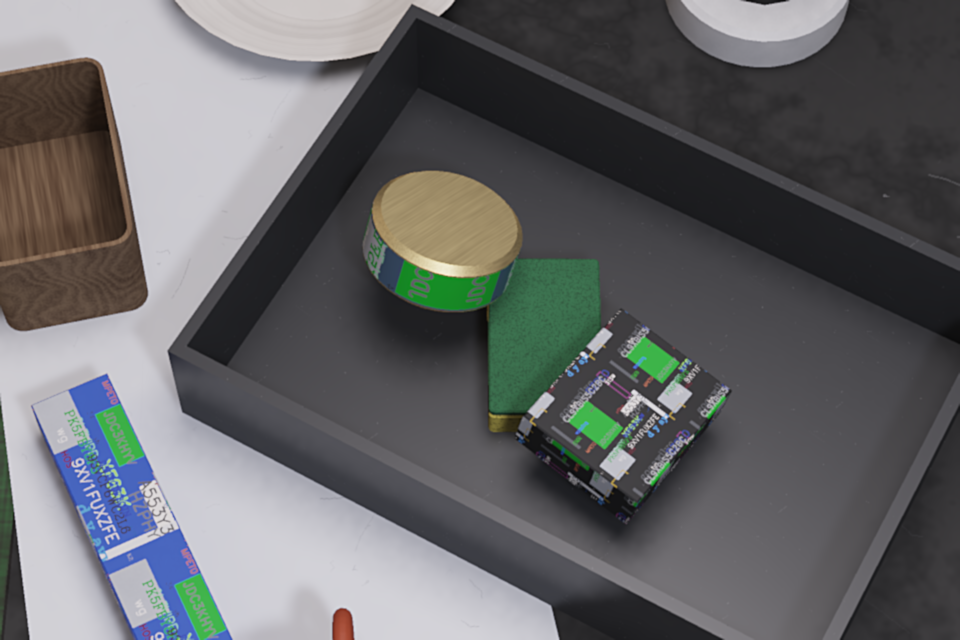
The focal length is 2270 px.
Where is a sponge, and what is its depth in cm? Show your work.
Position in the image: (538, 332)
Endpoints: (488, 345), (586, 345)
Apparent span = 586 - 488 = 98 px
Physical span: about 5.4 cm
Depth = focal length * physical span / apparent span = 2270 * 5.4 / 98 = 125.1 cm
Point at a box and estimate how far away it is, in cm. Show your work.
Position in the image: (622, 415)
Endpoints: (568, 478), (676, 349)
Apparent span = sqrt((676 - 568)^2 + (478 - 349)^2) = 168 px
Physical span: about 9.5 cm
Depth = focal length * physical span / apparent span = 2270 * 9.5 / 168 = 128.4 cm
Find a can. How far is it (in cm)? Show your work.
Position in the image: (442, 241)
Endpoints: (369, 216), (514, 266)
Apparent span = sqrt((514 - 369)^2 + (266 - 216)^2) = 153 px
Physical span: about 8.3 cm
Depth = focal length * physical span / apparent span = 2270 * 8.3 / 153 = 123.1 cm
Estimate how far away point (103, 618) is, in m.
1.214
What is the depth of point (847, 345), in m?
1.293
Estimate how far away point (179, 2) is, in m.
1.376
